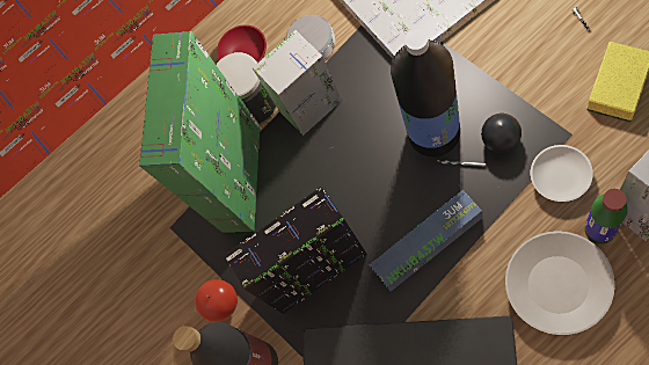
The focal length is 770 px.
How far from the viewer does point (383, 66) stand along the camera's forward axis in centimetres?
134.7

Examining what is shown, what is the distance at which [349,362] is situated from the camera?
1.178m

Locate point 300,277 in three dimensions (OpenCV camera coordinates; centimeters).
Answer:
(-3.5, 14.3, 114.3)

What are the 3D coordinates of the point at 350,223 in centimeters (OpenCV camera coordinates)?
(4.3, 6.7, 126.5)

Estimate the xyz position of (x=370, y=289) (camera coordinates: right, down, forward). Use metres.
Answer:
(0.074, 0.171, 1.221)

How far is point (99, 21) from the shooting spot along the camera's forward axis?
232.9 centimetres

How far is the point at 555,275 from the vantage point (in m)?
1.165

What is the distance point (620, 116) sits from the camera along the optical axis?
1.216 metres

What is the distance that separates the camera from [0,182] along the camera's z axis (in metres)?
2.215

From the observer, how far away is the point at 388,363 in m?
1.165

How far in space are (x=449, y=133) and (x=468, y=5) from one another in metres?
0.261

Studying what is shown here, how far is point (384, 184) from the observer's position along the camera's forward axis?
1275 millimetres

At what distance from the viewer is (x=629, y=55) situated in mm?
1220
